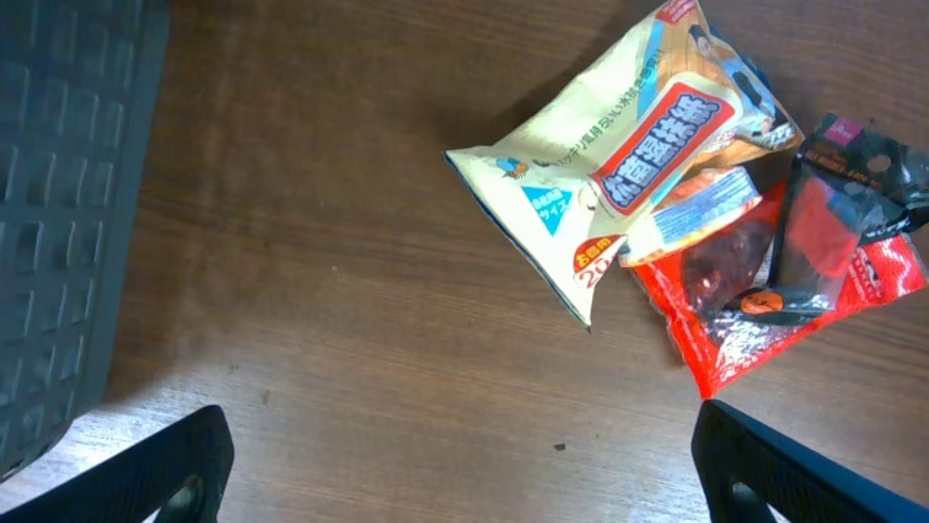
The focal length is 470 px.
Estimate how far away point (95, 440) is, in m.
0.345
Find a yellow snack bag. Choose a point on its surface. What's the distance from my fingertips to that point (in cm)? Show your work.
Where the fingertips would meet: at (461, 430), depth ≈ 9.5 cm
Yellow snack bag: at (669, 114), depth ≈ 28.0 cm
Forward = object depth − fingertip depth = 28.0 − 9.5 = 18.5 cm
Right of the fingertips ≈ 12.3 cm
Down from the fingertips ≈ -12.3 cm
Straight-line distance = √(forward² + right² + down²) = √(18.5² + 12.3² + (-12.3)²) = 25.4 cm
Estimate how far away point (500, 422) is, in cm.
33.9
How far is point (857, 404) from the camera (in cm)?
33.2
